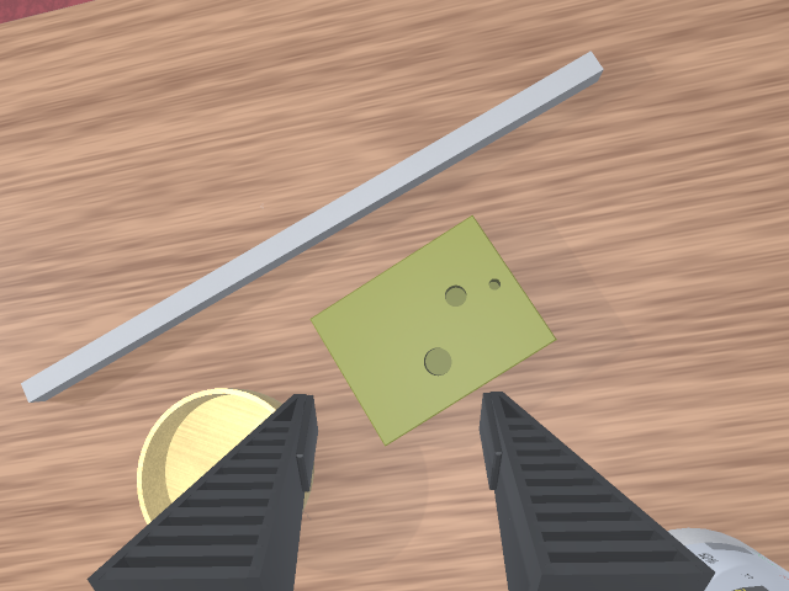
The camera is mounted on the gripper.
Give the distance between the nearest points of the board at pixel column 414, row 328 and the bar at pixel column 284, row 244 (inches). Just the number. 0.9
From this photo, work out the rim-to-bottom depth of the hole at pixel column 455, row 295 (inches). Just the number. 0.3
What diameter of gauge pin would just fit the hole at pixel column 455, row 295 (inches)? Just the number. 0.3
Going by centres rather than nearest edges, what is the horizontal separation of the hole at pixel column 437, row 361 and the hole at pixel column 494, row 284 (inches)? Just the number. 1.3
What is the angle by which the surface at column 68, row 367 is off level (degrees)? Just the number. 0
